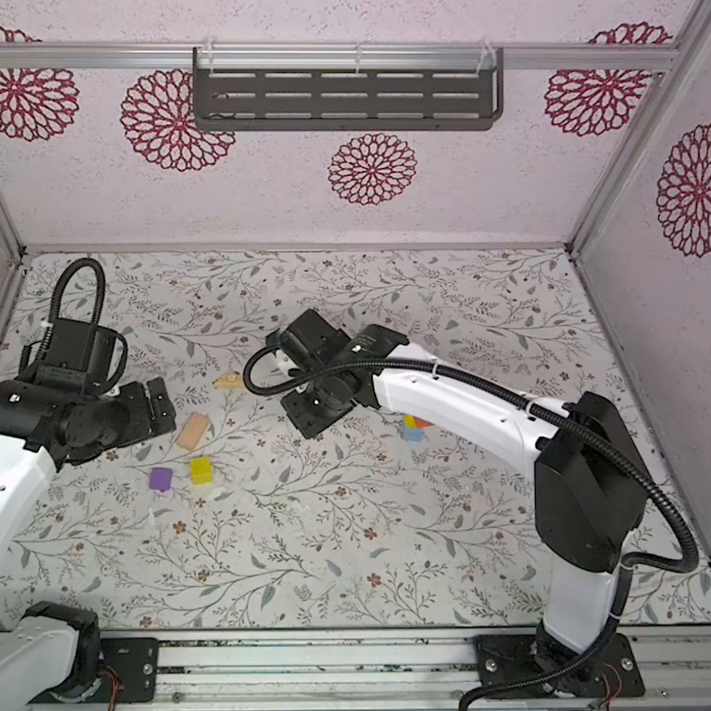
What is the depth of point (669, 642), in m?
0.786
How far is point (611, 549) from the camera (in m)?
0.484
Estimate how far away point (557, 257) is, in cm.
123.4
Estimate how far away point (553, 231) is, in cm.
125.7
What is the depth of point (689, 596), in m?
0.818
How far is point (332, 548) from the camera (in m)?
0.859
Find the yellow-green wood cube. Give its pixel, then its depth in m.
(202, 472), 0.924 m
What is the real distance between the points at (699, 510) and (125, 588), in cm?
88.6
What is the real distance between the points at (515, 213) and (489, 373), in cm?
38.4
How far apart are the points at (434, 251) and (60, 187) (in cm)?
76.3
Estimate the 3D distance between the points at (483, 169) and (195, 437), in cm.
74.1
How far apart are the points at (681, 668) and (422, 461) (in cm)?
40.5
